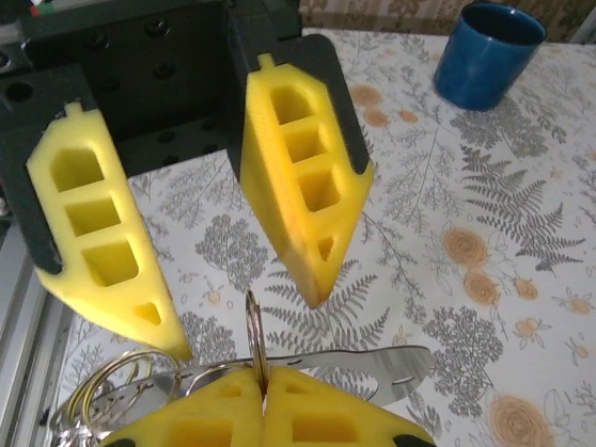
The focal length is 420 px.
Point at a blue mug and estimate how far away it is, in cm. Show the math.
Position in the image: (481, 54)
Edges: (466, 107), (511, 7)
Size in the image = √((511 - 466)² + (107 - 7)²) = 110 px
Actual size ≈ 11.6 cm
Distance from the camera = focal length × actual size / size in the image = 420 × 11.6 / 110 = 44.3 cm
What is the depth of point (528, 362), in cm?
30.7
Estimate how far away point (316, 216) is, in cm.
10.8
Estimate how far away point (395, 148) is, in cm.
43.4
